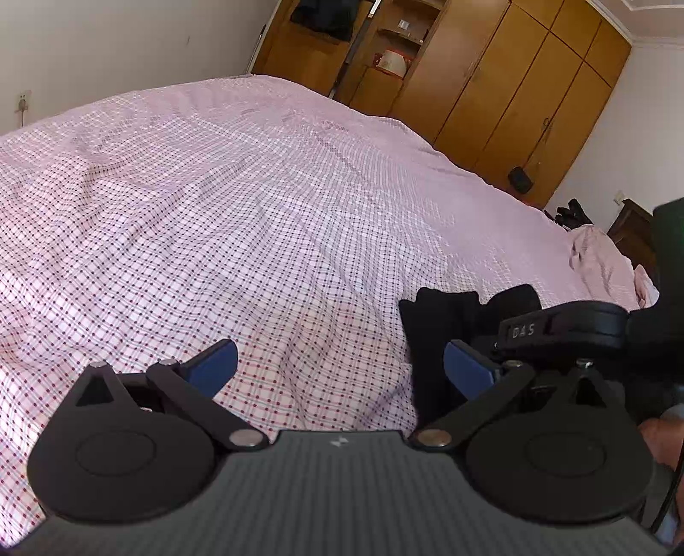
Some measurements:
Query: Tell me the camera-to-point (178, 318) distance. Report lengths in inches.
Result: 8.3
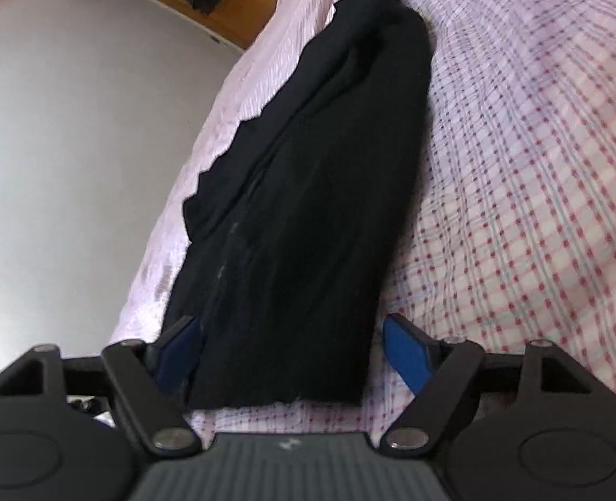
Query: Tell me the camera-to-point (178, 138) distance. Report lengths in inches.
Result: 108.5
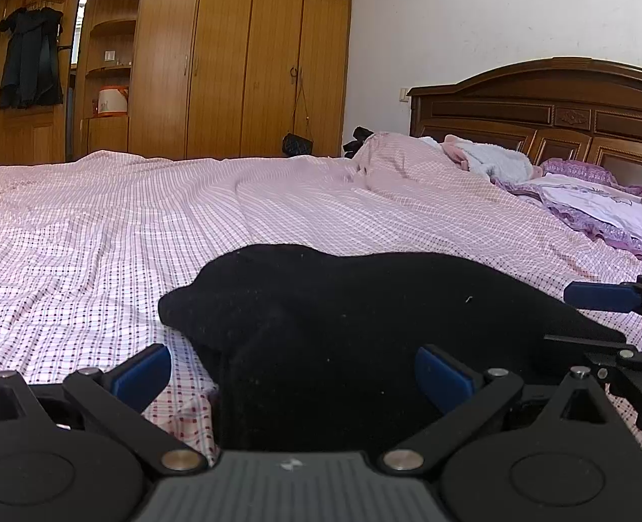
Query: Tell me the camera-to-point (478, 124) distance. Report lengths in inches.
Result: 72.8
